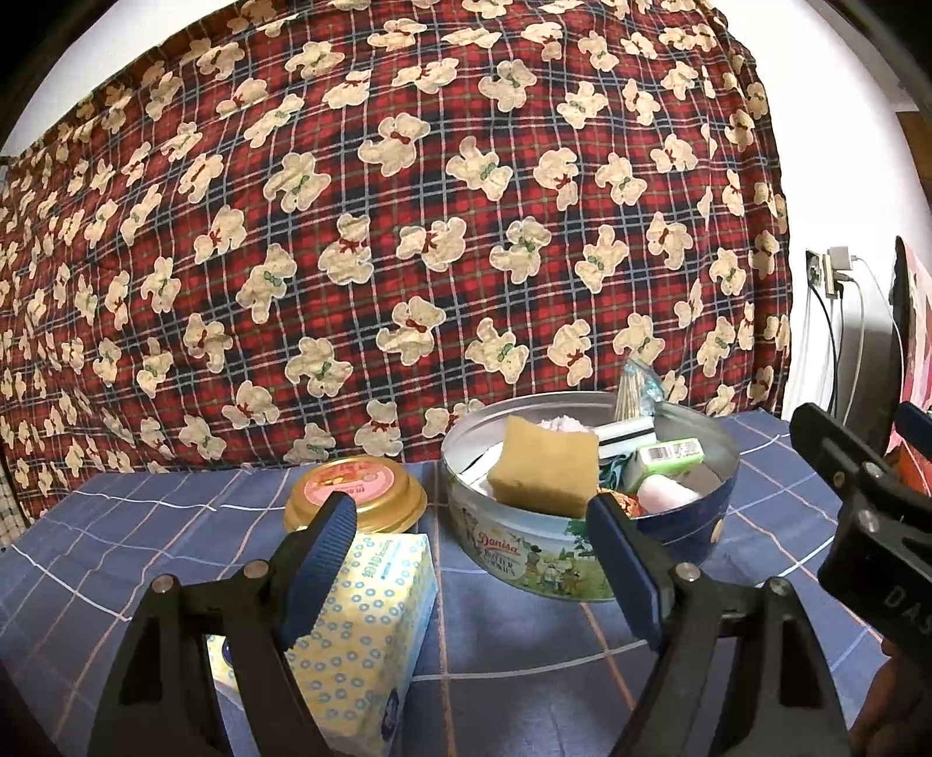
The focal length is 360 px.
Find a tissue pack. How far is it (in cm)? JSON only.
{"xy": [360, 629], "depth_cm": 13.0}
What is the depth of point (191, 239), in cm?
28.9
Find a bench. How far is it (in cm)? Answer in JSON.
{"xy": [524, 670], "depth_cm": 15.3}
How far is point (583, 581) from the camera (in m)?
0.192
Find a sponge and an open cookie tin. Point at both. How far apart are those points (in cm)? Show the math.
Sponge: pixel (544, 475), depth ≈ 18.2 cm
Open cookie tin: pixel (687, 524), depth ≈ 17.8 cm
Offset across the image ≈ 9.8 cm
Depth offset = 18.2 - 17.8 = 0.4 cm
Straight-line distance = sqrt(offset across the image^2 + depth offset^2) = sqrt(9.8^2 + 0.4^2) = 9.8 cm
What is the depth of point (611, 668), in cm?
14.4
